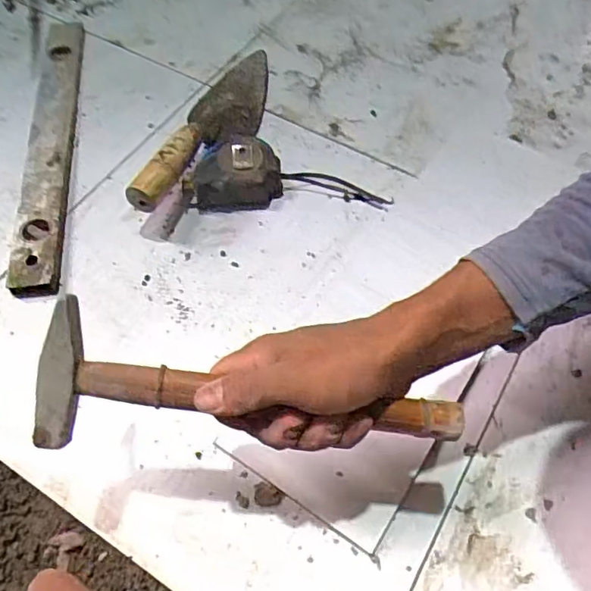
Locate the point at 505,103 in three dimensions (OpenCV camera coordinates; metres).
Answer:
(0.277, -0.254, 0.737)

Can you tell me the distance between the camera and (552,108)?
730 mm

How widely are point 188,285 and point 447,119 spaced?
39.8cm

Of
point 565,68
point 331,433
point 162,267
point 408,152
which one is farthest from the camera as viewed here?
point 565,68

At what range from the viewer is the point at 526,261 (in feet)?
1.192

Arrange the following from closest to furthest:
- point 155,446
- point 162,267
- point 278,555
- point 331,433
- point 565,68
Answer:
point 331,433, point 278,555, point 155,446, point 162,267, point 565,68

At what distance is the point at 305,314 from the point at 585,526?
0.311 m

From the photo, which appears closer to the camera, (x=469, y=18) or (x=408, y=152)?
(x=408, y=152)

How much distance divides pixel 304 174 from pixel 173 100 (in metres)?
0.230

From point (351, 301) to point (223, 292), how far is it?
13.5cm

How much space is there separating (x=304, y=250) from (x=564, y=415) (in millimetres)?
306

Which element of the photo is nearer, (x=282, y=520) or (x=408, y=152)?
(x=282, y=520)

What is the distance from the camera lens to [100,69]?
77.2 centimetres

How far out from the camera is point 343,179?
2.196 feet

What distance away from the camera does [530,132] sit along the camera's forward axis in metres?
0.704

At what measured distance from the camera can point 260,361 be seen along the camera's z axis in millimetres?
354

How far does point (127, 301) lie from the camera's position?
58.5 cm

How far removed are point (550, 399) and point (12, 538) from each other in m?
0.496

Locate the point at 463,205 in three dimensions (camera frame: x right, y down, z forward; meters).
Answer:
(0.203, -0.108, 0.671)

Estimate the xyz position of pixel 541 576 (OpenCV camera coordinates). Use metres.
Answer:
(0.199, 0.227, 0.449)

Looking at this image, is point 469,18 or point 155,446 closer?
point 155,446

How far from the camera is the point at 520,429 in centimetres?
51.4

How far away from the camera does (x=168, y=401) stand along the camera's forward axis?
0.364 metres
